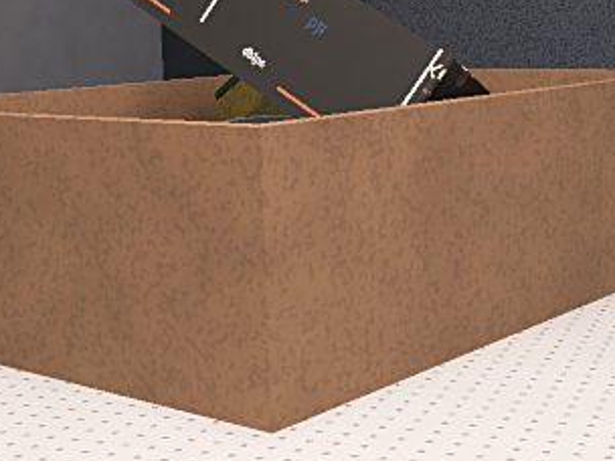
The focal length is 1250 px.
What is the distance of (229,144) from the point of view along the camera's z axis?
1.582 ft

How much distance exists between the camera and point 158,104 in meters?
0.821

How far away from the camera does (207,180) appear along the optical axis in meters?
0.493

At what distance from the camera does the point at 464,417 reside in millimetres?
505

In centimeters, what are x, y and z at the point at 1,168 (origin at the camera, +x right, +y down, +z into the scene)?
(-14.1, -2.8, 58.0)

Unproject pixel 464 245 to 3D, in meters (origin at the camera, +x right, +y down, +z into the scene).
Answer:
(0.073, 0.007, 0.584)

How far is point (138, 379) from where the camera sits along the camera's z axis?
53.9 cm

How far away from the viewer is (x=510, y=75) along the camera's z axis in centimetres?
84.5

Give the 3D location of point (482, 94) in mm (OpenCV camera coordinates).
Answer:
(88, -69, 626)

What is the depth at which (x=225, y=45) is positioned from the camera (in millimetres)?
660

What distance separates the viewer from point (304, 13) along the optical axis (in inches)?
25.21

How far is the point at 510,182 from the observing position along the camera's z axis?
2.002 feet

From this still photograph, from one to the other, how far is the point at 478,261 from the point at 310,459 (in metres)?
0.168
